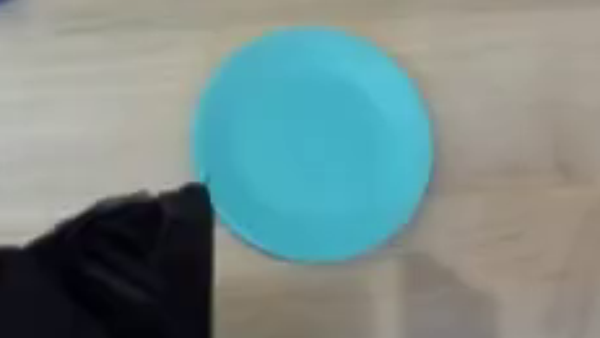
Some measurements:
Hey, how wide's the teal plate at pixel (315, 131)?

Around 4.5 in, I'd say.

